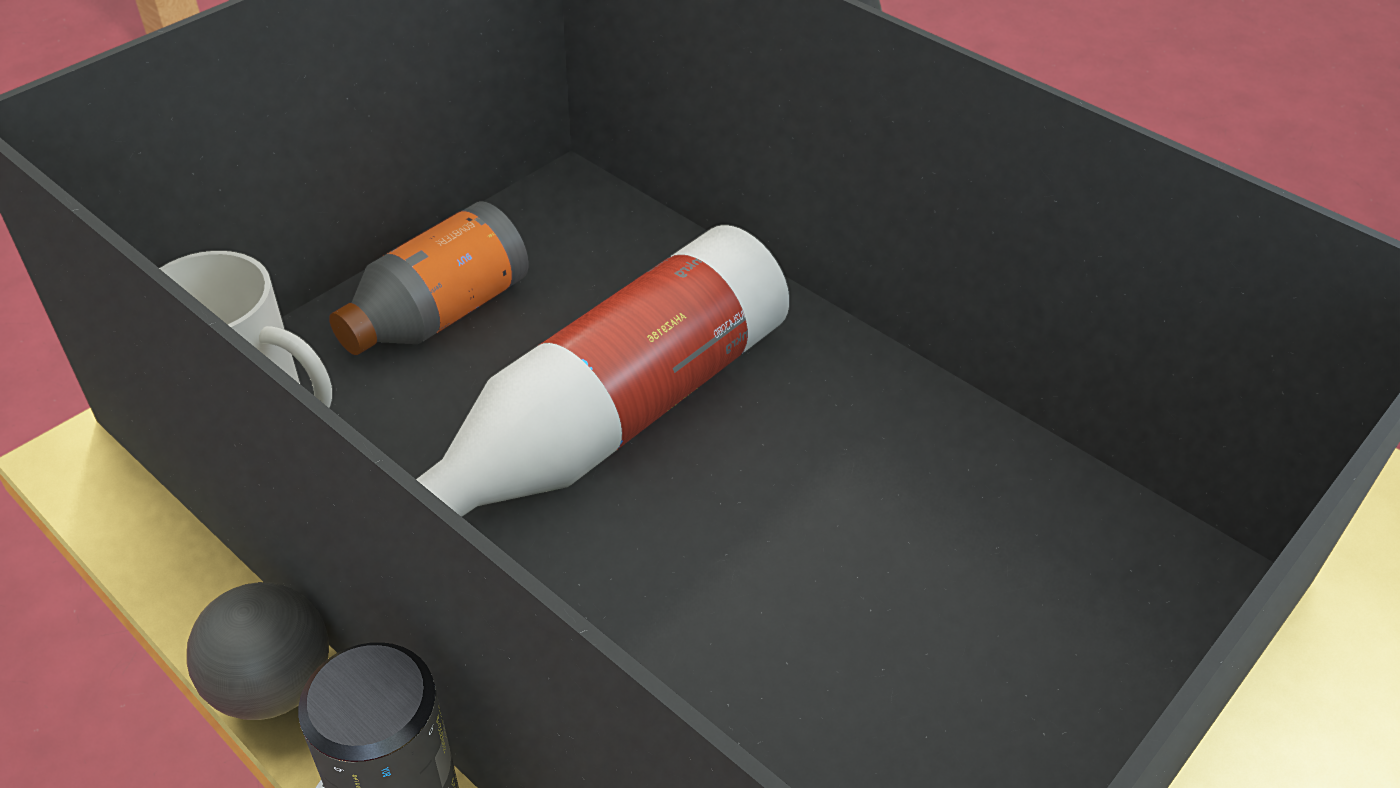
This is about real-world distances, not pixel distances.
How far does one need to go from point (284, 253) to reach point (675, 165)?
0.273 metres

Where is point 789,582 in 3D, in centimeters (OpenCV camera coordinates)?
(4.9, 10.4, 70.5)

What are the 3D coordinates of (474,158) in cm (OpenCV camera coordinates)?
(-16.0, -16.7, 90.8)

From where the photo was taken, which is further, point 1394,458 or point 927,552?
point 1394,458

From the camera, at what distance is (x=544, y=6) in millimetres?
884

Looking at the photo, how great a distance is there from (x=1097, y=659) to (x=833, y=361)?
25.4cm

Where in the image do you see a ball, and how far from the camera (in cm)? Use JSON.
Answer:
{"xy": [256, 650], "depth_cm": 60.1}

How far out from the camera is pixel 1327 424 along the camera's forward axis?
2.134 ft

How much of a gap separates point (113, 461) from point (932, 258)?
0.505m

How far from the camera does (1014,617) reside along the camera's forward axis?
2.272ft

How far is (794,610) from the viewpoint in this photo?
2.271ft

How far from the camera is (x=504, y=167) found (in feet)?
3.072

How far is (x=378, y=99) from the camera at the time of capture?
814mm

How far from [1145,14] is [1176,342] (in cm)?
194.5

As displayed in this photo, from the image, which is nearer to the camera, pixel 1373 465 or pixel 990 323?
pixel 1373 465

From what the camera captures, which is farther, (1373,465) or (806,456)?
(806,456)

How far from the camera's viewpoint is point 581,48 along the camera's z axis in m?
0.908

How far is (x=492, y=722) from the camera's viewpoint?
545 millimetres
